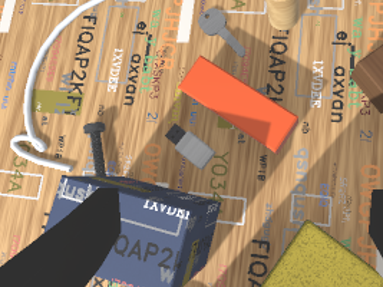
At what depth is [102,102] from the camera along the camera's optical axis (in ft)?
1.008

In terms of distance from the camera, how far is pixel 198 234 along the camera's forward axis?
0.749ft

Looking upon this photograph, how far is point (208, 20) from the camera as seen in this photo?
0.938 ft

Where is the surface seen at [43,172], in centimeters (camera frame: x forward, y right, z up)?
(31.5, -11.1, -2.1)

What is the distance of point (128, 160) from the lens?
29.6 centimetres

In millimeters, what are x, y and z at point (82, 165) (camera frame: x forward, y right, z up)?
(306, -80, -15)

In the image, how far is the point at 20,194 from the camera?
31.8 centimetres

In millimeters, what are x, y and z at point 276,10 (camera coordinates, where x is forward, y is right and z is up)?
(241, 57, 90)

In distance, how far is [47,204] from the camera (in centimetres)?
31.1

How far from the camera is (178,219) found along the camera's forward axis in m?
0.201

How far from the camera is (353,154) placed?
25.0 cm

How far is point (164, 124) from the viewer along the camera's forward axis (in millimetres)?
291
